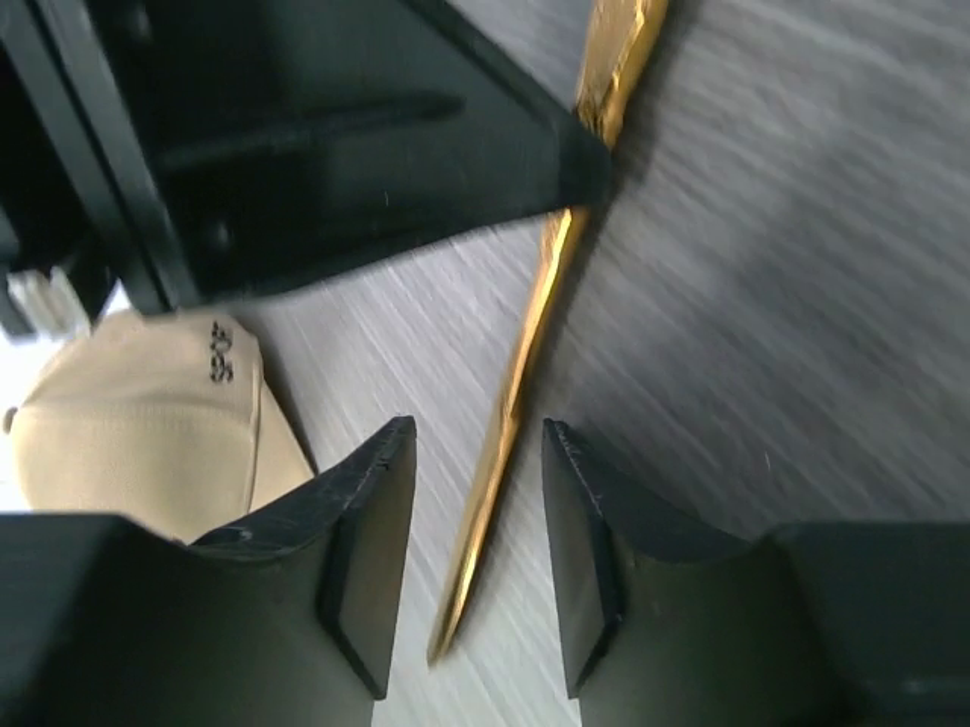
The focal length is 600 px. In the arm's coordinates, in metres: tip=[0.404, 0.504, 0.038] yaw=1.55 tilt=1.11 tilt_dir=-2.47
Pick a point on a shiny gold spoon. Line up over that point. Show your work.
Shiny gold spoon: pixel (625, 26)
Spot straight below the gripper: (521, 426)
Gap right in the image ≈ 0.038 m
Gap up in the image ≈ 0.088 m
Image right, in the arm's axes = (cos(yaw), sin(yaw)) = (cos(1.55), sin(1.55)) = (0.021, 1.000)
Image up, in the arm's axes = (-sin(yaw), cos(yaw)) = (-1.000, 0.021)
Move = gap right * image right + gap up * image up = 0.038 * (0.021, 1.000) + 0.088 * (-1.000, 0.021) = (-0.087, 0.040) m
Target = tip + move = (0.404, 0.504) + (-0.087, 0.040) = (0.317, 0.544) m
Length of the move = sqrt((-0.087)^2 + 0.040^2) = 0.096 m
Already lined up (within 0.02 m)? 0.096 >= 0.02, so no
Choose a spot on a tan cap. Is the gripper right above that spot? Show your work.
Tan cap: pixel (153, 423)
Spot straight below the gripper: (521, 426)
Gap right in the image ≈ -0.212 m
Gap up in the image ≈ -0.029 m
Image right, in the arm's axes = (cos(yaw), sin(yaw)) = (cos(1.55), sin(1.55)) = (0.021, 1.000)
Image up, in the arm's axes = (-sin(yaw), cos(yaw)) = (-1.000, 0.021)
Move = gap right * image right + gap up * image up = -0.212 * (0.021, 1.000) + (-0.029) * (-1.000, 0.021) = (0.025, -0.213) m
Target = tip + move = (0.404, 0.504) + (0.025, -0.213) = (0.429, 0.291) m
Length of the move = sqrt(0.025^2 + (-0.213)^2) = 0.214 m
Lined up (within 0.02 m)? 0.214 >= 0.02, so no
